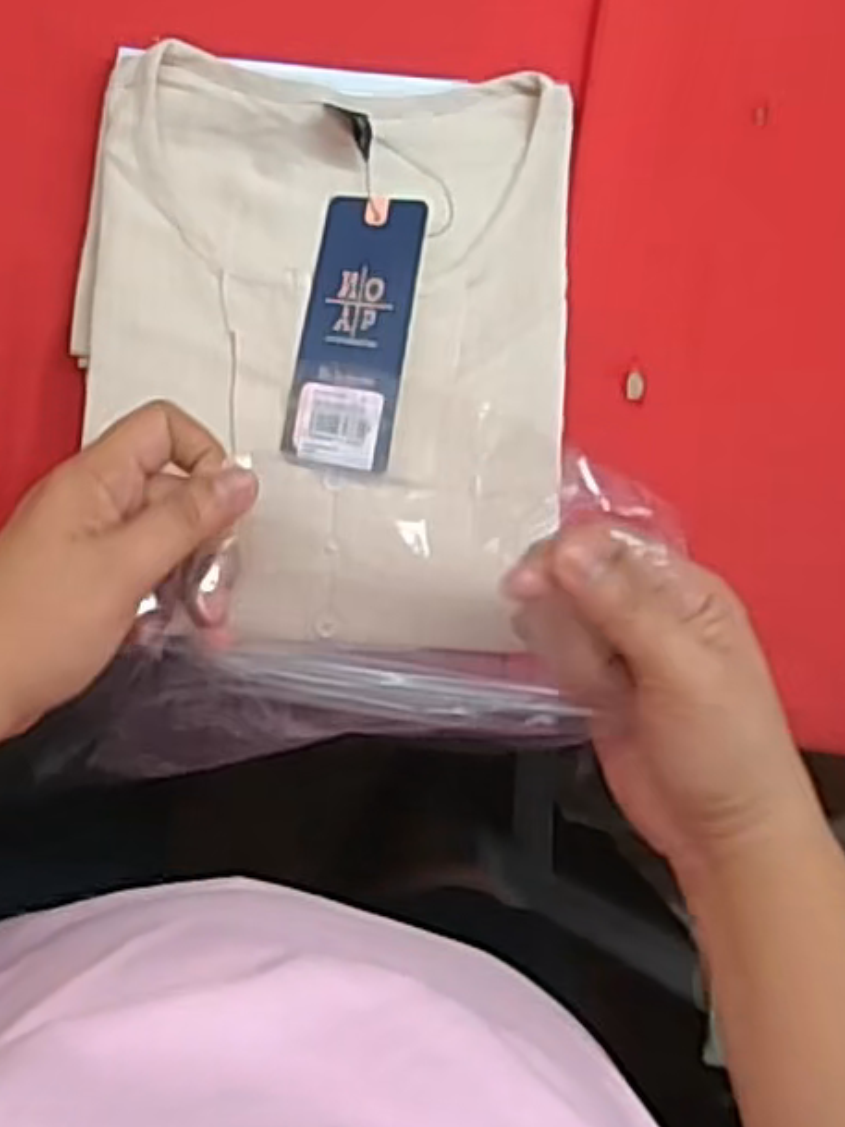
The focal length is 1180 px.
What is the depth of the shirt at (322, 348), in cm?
50.6
